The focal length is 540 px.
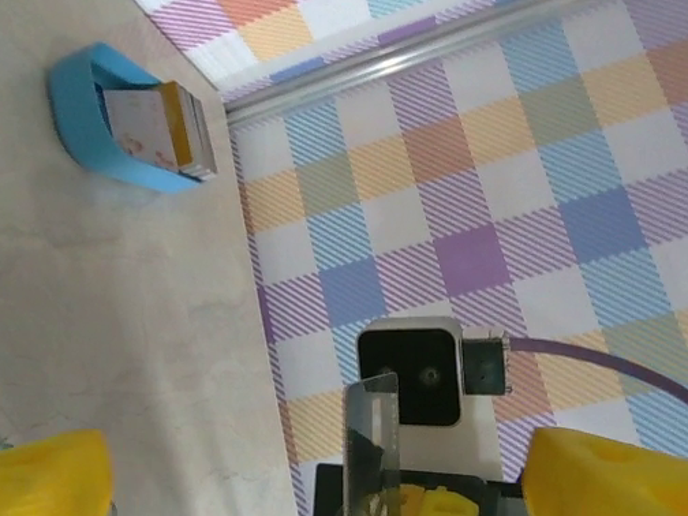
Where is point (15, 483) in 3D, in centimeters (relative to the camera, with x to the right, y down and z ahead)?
(-4.4, 3.0, 6.8)

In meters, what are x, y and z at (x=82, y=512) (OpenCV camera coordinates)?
(-0.041, 0.040, 0.081)

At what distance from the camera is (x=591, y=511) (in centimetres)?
7.5

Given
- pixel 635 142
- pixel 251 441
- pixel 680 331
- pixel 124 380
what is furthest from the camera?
pixel 635 142

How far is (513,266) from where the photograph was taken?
76.5 cm

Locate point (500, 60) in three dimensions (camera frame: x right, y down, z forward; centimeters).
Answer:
(23.8, -30.2, 83.0)

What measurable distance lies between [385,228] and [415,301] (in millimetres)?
119

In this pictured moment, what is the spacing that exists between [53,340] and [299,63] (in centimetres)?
62.2

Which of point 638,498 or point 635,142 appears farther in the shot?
point 635,142

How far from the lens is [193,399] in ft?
1.651

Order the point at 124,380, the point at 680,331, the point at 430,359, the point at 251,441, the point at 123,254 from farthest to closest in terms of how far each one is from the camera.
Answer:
the point at 680,331, the point at 251,441, the point at 123,254, the point at 124,380, the point at 430,359

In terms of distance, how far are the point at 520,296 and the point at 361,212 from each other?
0.862ft

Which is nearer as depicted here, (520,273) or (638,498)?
(638,498)

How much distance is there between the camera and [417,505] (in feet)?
0.595

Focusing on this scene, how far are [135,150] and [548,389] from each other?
1.928ft

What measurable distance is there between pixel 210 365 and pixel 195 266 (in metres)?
0.109

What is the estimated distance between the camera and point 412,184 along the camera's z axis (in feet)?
2.701

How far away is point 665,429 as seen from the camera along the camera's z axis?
685mm

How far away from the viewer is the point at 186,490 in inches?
17.66

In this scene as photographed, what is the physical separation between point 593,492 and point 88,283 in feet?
1.293

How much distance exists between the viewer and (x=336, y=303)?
31.90 inches

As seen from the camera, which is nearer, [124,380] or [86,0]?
[124,380]

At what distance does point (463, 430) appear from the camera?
224 mm
